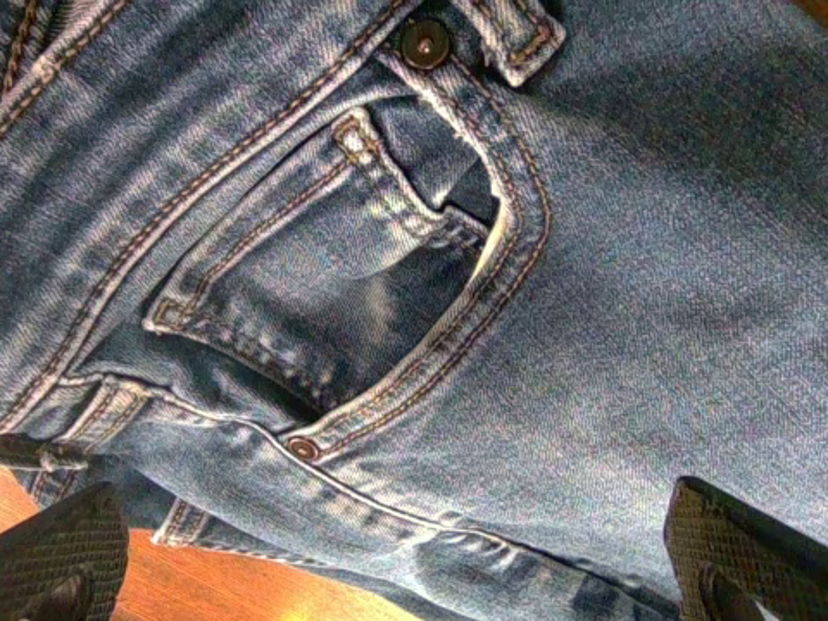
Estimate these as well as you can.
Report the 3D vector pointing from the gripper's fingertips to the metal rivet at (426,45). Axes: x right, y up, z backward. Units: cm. (0.8, 10.3, -5.1)
